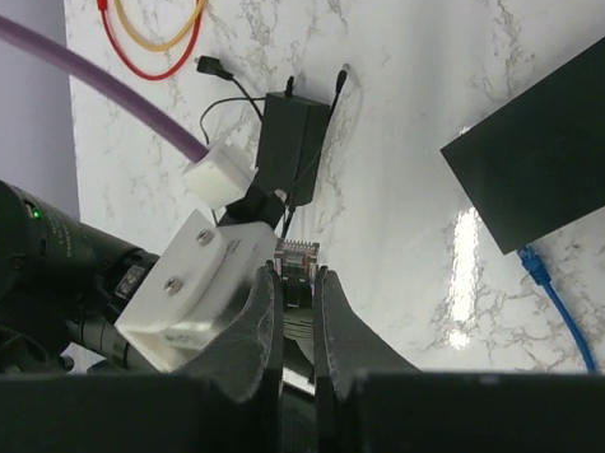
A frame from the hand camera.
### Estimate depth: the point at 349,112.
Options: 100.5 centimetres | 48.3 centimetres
48.3 centimetres

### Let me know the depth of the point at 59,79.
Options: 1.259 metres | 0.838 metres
0.838 metres

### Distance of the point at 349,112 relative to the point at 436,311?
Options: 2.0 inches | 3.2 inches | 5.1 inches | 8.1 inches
8.1 inches

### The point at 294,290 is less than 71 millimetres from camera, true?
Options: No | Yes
No

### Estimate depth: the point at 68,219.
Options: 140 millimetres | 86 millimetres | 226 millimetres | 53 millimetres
226 millimetres

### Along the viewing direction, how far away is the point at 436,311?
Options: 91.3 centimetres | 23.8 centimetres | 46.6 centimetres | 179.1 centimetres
46.6 centimetres

